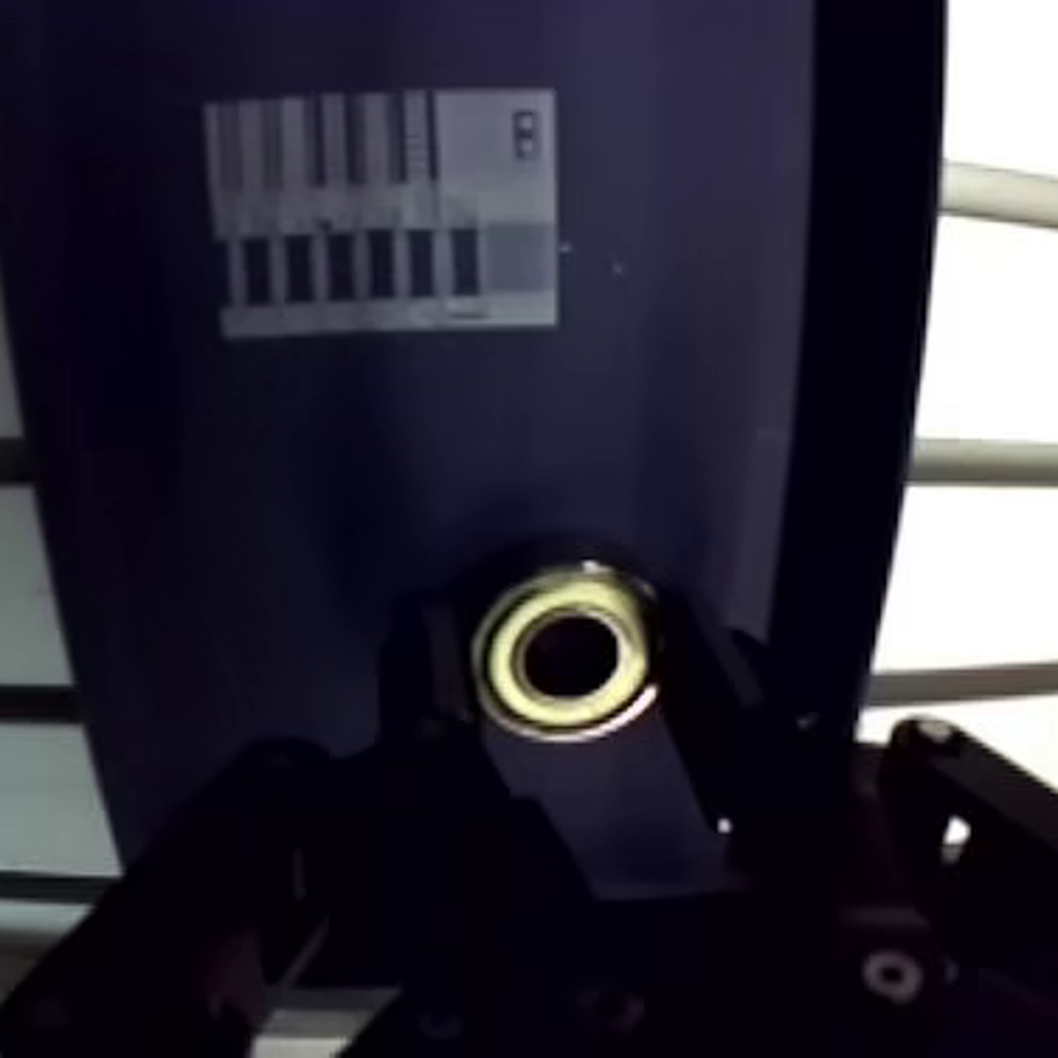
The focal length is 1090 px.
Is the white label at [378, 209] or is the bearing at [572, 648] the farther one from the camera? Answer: the bearing
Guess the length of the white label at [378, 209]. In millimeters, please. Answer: 50 millimeters
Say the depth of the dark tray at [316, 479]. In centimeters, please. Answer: 17.0 centimeters
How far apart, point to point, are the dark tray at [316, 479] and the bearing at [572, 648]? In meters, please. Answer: 0.052 meters
